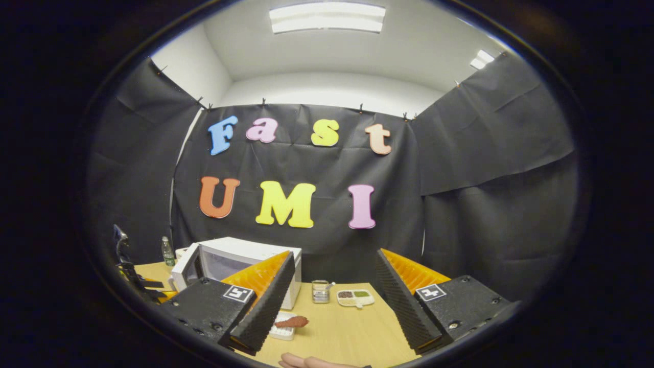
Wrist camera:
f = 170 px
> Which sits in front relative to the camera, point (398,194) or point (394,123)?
point (398,194)
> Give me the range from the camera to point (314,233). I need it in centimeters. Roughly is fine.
approximately 93 cm
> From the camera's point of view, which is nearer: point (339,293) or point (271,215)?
point (339,293)
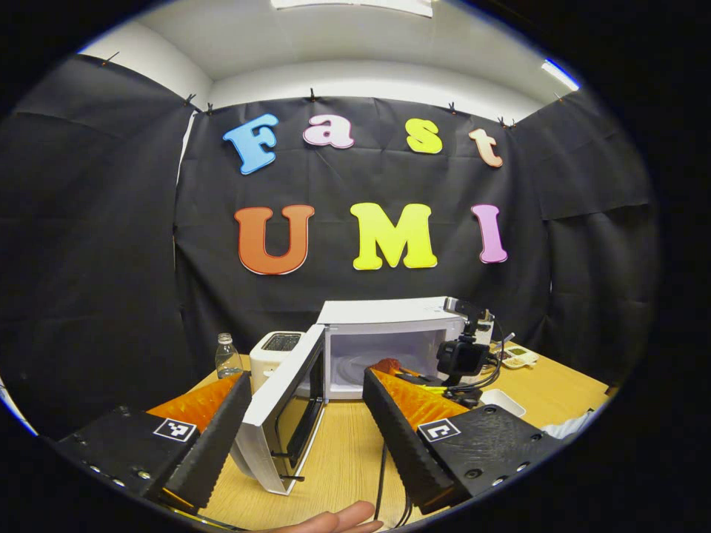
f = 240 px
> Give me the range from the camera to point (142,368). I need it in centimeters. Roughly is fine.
approximately 48 cm
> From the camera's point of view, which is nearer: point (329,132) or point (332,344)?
point (332,344)
